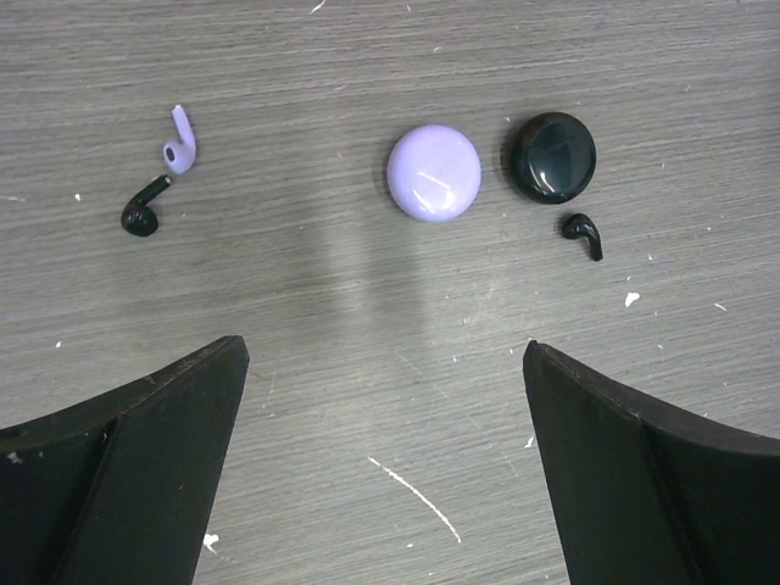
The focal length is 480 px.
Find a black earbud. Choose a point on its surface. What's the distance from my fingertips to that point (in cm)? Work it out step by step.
Where the fingertips would meet: at (383, 348), depth ≈ 14.9 cm
Black earbud: at (139, 219), depth ≈ 22.7 cm
Forward = object depth - fingertip depth = 22.7 - 14.9 = 7.8 cm
Right of the fingertips ≈ -11.8 cm
Down from the fingertips ≈ -5.2 cm
Straight-line distance = √(forward² + right² + down²) = √(7.8² + (-11.8)² + (-5.2)²) = 15.1 cm
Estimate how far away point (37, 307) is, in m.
0.229
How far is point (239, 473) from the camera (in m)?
0.255
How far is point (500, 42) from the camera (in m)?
0.259
